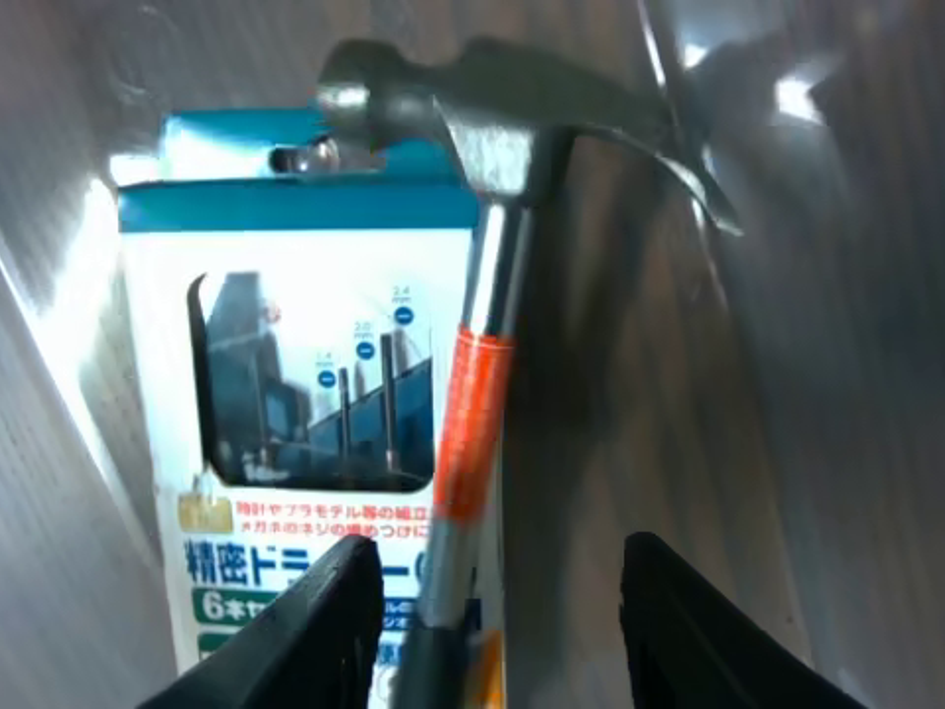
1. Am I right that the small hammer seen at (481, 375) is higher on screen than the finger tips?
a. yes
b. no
a.
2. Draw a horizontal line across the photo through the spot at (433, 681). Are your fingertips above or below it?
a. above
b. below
a.
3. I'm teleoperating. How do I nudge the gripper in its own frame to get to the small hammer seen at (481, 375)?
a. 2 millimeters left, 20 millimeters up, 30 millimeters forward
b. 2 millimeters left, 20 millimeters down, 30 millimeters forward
a.
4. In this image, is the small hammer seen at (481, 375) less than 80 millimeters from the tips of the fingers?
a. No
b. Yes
b.
